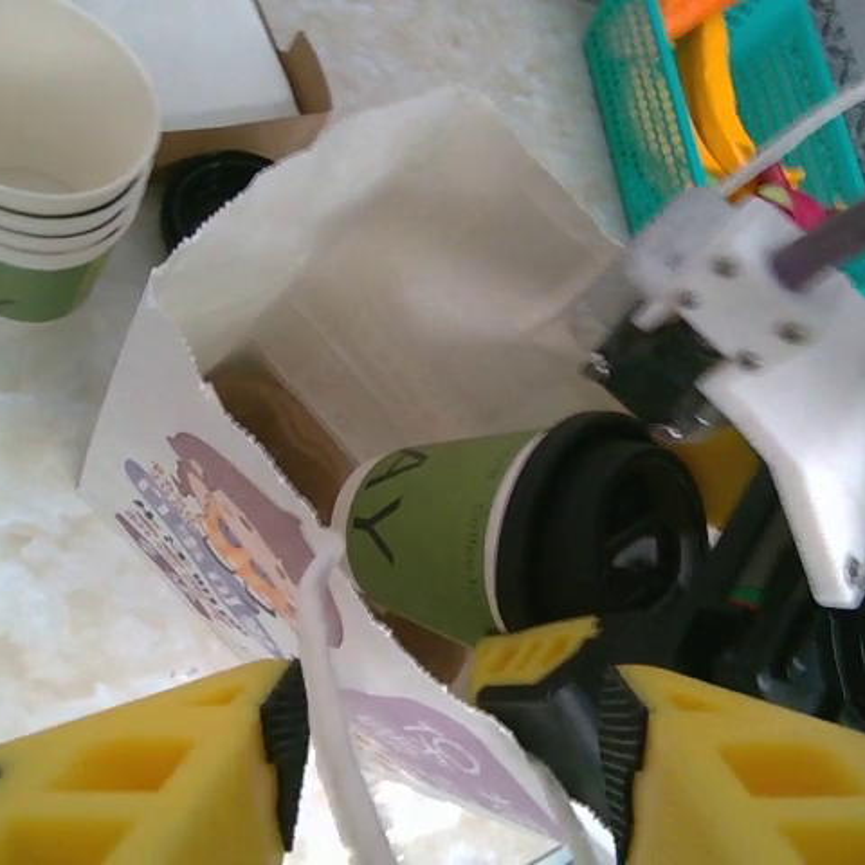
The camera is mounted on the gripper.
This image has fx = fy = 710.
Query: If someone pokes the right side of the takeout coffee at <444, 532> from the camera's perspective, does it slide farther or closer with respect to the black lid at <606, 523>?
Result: Farther
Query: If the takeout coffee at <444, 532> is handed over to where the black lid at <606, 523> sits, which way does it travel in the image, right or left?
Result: Right
